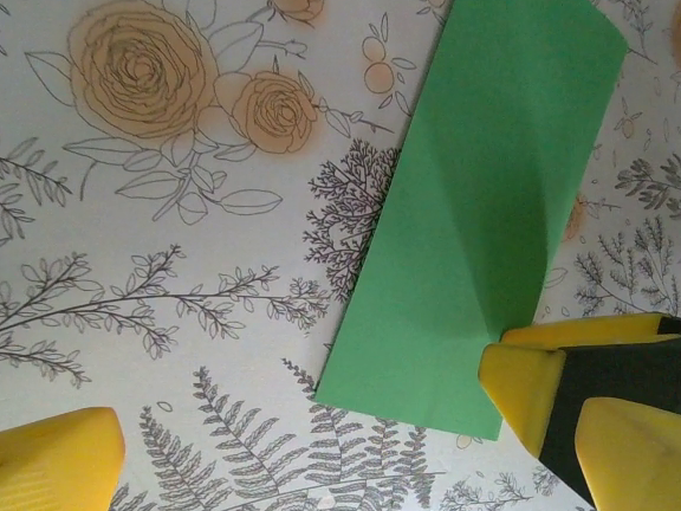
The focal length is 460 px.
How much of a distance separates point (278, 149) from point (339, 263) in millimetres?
46

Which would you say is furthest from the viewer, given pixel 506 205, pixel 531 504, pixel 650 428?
pixel 531 504

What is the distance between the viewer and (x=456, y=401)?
0.199 m

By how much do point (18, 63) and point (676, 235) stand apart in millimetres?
320

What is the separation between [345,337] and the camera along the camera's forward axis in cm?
17.2

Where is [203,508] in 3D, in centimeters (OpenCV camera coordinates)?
(-4.6, 8.4, 15.2)

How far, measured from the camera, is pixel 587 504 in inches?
9.83

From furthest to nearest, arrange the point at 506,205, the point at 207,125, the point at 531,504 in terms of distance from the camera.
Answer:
the point at 531,504, the point at 506,205, the point at 207,125

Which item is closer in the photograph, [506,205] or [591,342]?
[591,342]

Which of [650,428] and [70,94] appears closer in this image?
[650,428]

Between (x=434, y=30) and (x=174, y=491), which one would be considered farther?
(x=434, y=30)

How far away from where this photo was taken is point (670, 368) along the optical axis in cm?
12.4

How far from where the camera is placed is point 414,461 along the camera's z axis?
192 millimetres

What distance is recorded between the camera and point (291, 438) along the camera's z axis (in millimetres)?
165

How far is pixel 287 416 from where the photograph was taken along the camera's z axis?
164mm

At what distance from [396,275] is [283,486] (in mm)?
88

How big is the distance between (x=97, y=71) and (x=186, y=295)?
0.226ft

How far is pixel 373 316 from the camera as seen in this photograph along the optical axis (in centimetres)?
17.6

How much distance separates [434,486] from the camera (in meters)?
0.198

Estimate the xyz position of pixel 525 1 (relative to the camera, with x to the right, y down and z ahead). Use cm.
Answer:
(8.0, -10.9, 19.7)

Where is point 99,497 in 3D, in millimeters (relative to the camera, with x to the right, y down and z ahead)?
(-46, 46, 87)

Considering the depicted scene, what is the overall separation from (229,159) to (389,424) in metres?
0.119
